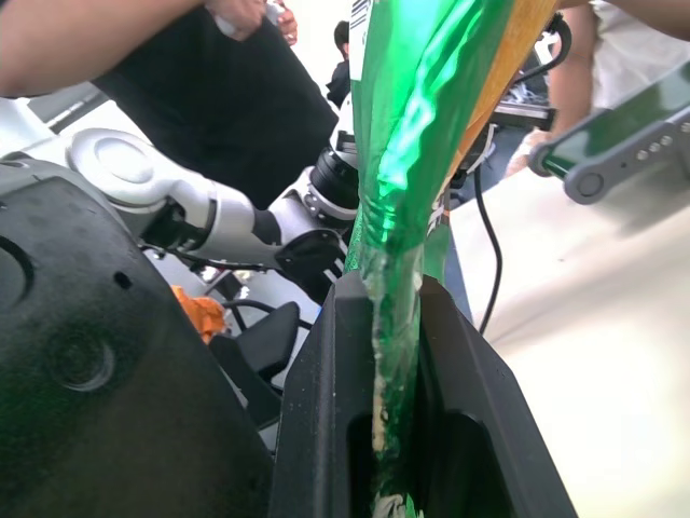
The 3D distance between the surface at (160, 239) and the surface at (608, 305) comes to 36.2 centimeters.
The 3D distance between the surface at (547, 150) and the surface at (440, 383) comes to 48.9 centimeters.
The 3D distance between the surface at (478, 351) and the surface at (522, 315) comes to 36.5 centimeters.
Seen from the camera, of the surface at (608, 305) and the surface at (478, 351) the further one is the surface at (608, 305).
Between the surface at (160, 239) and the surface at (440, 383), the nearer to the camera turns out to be the surface at (440, 383).
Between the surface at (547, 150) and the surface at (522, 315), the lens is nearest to the surface at (522, 315).
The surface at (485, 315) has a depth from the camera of 42.6 centimeters.
